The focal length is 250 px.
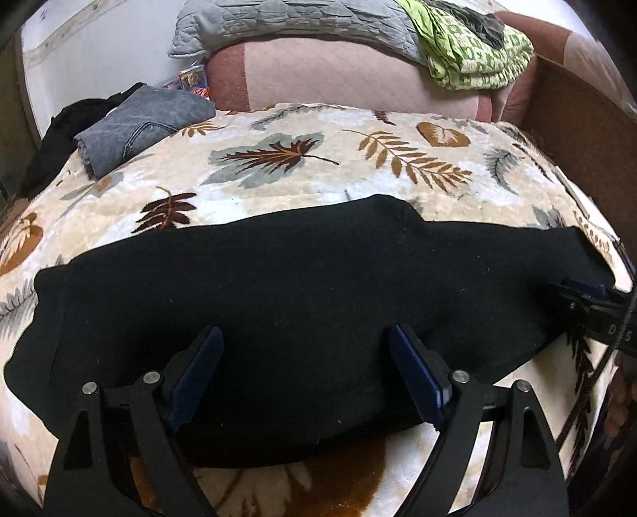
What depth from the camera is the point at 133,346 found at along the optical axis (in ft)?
0.34

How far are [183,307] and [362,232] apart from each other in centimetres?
11.1

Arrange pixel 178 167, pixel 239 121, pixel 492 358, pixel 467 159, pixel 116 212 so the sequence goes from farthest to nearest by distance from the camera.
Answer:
1. pixel 239 121
2. pixel 467 159
3. pixel 178 167
4. pixel 116 212
5. pixel 492 358

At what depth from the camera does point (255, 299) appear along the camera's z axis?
0.12m

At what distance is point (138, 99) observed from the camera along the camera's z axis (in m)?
0.33

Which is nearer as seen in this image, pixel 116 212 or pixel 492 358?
pixel 492 358

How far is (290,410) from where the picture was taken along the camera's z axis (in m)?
0.09

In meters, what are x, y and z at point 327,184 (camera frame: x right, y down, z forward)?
(0.020, -0.071, 0.223)

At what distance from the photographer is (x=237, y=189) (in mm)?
218

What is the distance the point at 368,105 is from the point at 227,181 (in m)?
0.43

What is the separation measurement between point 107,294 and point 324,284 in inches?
5.27

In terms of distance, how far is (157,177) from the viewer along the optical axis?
0.24 meters

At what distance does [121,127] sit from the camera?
0.884 ft

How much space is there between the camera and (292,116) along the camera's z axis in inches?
14.43

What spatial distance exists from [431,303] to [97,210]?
30.6 cm

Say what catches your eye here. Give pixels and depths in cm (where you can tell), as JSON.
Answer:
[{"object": "leaf-patterned blanket", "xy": [278, 158], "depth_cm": 26.2}, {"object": "grey pillow", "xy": [298, 19]}, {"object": "pink bolster", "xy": [338, 71], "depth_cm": 41.8}, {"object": "green patterned blanket", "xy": [477, 55]}]

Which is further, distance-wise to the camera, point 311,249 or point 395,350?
point 311,249

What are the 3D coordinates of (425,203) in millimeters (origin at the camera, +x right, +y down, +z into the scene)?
(115, -54, 211)
